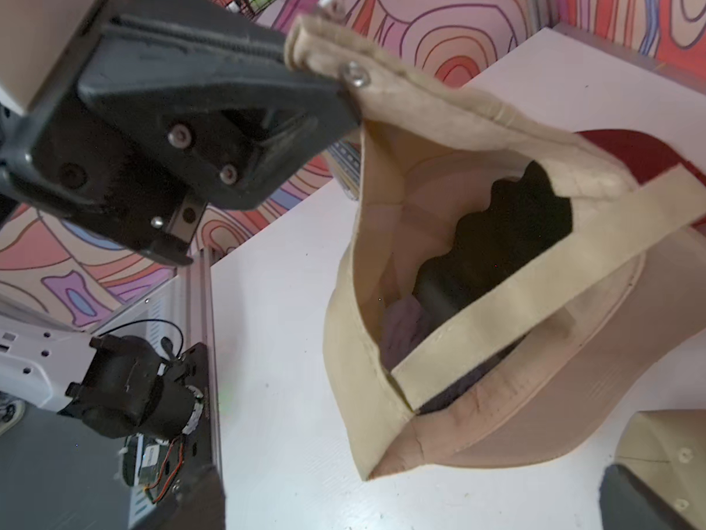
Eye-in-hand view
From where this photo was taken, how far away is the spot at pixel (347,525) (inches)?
~14.6 in.
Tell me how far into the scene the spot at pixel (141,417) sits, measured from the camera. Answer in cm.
~48.3 cm.
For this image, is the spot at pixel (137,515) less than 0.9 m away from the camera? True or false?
True.
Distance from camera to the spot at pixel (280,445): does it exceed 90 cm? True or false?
False.
